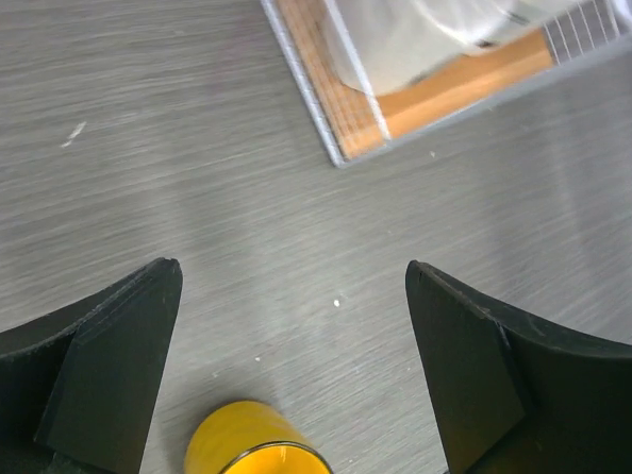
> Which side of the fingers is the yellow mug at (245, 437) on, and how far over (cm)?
3.1 cm to the left.
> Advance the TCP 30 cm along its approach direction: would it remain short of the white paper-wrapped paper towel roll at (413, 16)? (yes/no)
No.
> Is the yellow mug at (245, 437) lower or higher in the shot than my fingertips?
Lower.
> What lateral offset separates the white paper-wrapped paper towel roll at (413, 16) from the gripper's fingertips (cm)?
7.8 cm to the right.
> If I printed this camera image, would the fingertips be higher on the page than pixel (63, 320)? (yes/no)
Yes.
